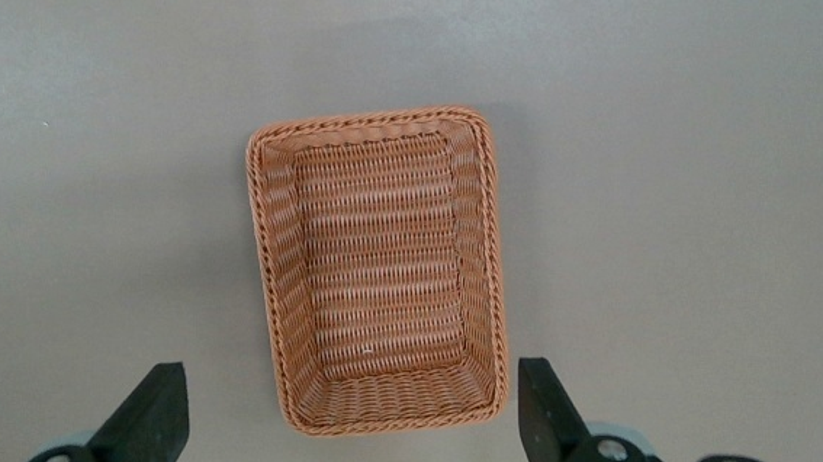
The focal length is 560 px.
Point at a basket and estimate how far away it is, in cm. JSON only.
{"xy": [376, 205], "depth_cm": 61.0}
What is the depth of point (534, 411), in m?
0.131
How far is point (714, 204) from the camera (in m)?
0.608
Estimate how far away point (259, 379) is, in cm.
64.4
